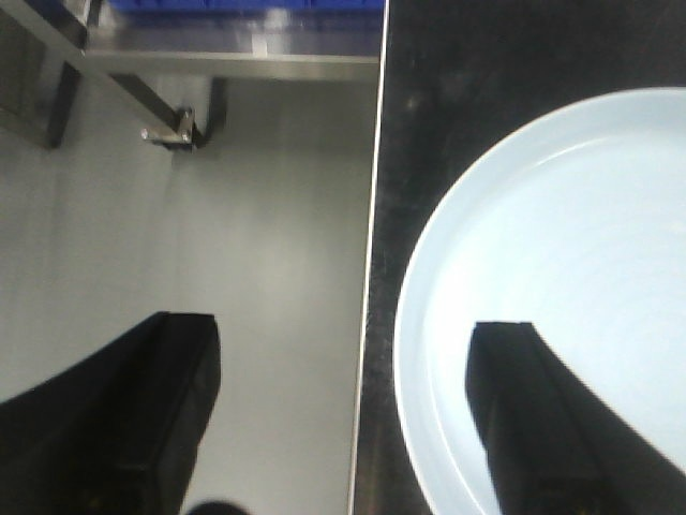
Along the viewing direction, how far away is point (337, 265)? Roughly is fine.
approx. 104 cm
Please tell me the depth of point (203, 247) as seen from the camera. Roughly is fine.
approx. 110 cm
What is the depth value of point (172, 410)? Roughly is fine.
approx. 9 cm
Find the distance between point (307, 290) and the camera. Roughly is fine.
approx. 104 cm
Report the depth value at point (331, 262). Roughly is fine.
approx. 105 cm
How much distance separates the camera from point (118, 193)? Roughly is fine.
approx. 116 cm
